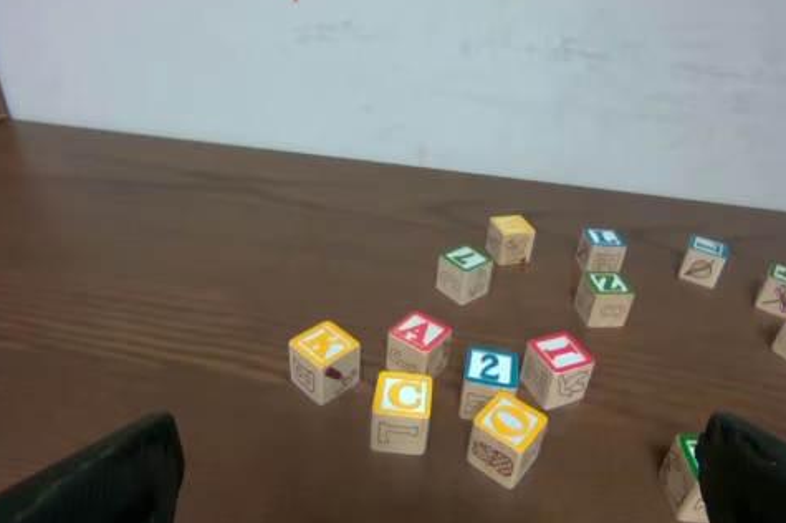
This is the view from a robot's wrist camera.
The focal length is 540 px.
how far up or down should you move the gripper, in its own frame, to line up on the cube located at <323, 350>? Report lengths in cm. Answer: Down 11.0 cm.
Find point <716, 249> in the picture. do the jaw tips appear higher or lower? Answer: Lower.
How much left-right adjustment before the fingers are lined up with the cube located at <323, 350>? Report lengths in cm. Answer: Left 6.3 cm.
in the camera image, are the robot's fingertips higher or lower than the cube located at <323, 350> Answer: Lower.
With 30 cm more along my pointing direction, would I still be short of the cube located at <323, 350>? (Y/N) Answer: N.
